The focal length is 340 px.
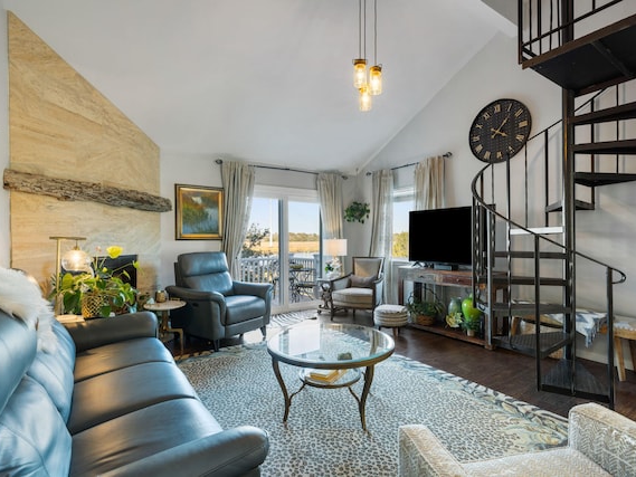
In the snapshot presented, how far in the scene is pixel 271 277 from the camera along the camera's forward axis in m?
5.46

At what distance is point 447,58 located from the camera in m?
4.19

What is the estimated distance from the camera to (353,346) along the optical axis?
90.9 inches

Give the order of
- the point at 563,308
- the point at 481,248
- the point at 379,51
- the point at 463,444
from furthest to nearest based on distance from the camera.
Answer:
the point at 379,51 > the point at 481,248 > the point at 563,308 > the point at 463,444

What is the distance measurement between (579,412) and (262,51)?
12.4 ft

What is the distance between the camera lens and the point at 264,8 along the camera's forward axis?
3101mm

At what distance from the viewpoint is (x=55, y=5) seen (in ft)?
9.05

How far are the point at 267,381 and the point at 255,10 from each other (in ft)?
10.8

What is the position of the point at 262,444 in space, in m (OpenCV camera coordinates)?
(-0.17, 0.64, 1.05)

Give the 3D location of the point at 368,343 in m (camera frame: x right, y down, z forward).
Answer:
(0.37, 0.78, 2.47)

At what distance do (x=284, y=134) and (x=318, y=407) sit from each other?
3585 millimetres

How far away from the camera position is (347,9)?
10.9 feet

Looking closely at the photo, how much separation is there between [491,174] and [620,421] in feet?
11.2

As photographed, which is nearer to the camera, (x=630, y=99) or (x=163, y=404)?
(x=163, y=404)

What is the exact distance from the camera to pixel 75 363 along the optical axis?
2008 millimetres

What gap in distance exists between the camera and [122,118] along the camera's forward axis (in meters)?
3.83

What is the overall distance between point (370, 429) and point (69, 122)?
151 inches

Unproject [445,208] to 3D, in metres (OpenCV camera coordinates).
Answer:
(1.68, -0.40, 4.37)

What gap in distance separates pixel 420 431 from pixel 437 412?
53.2 inches

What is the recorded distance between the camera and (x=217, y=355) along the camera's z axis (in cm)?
335

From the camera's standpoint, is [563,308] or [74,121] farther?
[74,121]

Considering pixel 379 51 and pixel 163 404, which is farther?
pixel 379 51

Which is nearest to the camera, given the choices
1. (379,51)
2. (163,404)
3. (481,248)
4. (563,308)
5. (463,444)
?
(163,404)
